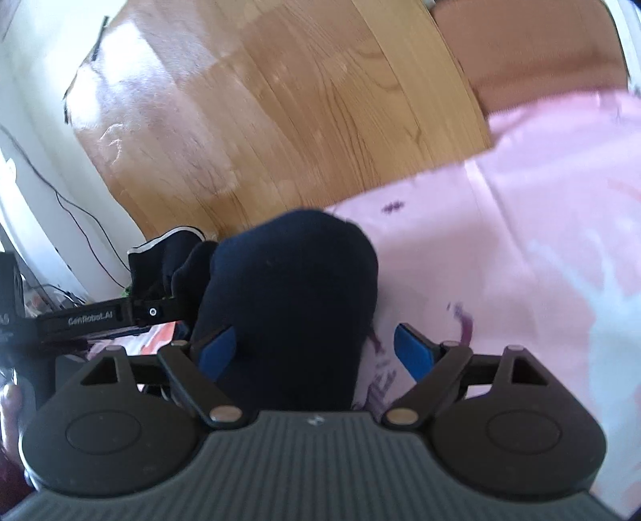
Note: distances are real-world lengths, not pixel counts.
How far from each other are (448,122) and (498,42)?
13.4 centimetres

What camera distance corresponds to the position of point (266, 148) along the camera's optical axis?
410 millimetres

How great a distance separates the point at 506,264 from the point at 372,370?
5.28 inches

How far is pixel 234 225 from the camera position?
0.507 metres

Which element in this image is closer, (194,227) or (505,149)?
(505,149)

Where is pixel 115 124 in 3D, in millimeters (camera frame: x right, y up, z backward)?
(-409, 278, -460)

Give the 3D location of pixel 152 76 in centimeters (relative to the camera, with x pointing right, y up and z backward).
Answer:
(-28.3, 31.9, -38.4)

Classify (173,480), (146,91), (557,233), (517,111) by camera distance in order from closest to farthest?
(173,480)
(557,233)
(517,111)
(146,91)

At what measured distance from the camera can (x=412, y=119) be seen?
13.03 inches

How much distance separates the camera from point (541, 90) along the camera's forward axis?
0.248 m

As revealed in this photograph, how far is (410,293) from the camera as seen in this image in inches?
9.51

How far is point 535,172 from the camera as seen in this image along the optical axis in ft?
0.889

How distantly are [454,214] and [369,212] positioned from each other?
12.1cm

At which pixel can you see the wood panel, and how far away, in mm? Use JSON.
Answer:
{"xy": [248, 120], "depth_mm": 390}

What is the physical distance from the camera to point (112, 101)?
1.419 ft

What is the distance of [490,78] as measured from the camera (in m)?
0.267

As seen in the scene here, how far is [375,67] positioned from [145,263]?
49.8 centimetres

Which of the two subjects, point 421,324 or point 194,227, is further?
point 194,227
